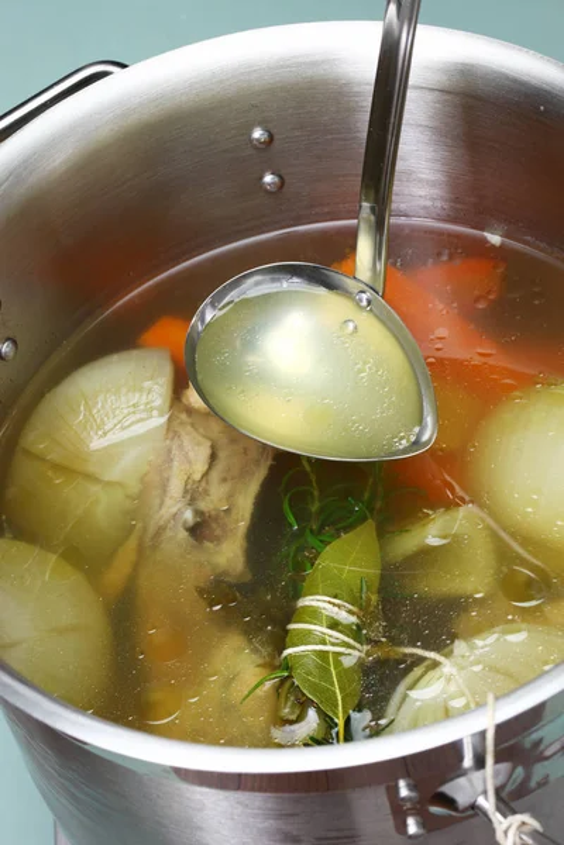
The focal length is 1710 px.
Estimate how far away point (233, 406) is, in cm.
64.9
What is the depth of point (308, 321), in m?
0.659
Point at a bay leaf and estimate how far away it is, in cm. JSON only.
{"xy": [340, 585], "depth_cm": 58.6}
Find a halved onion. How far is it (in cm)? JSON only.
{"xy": [105, 417], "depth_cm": 65.6}
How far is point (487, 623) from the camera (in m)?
0.580
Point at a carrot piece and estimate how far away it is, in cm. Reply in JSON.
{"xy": [464, 282], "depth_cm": 69.9}
